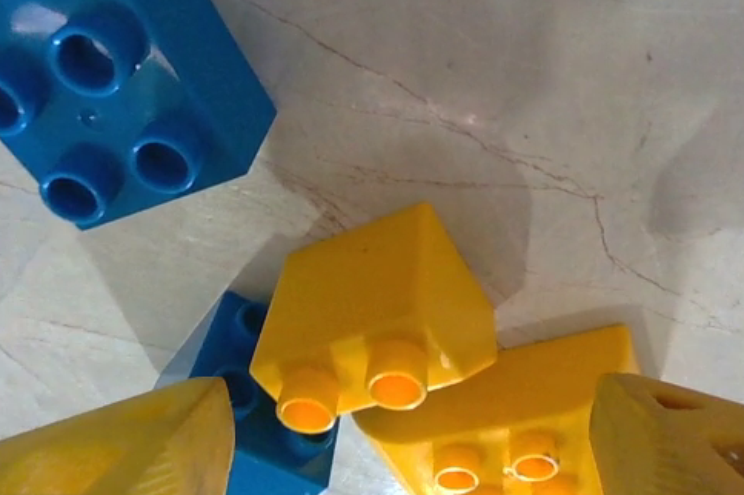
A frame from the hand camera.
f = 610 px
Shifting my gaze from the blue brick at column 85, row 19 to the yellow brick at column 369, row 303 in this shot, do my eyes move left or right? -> Right
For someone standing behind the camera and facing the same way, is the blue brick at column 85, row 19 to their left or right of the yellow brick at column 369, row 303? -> Left
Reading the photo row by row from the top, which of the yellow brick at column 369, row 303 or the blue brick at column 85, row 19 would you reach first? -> The blue brick
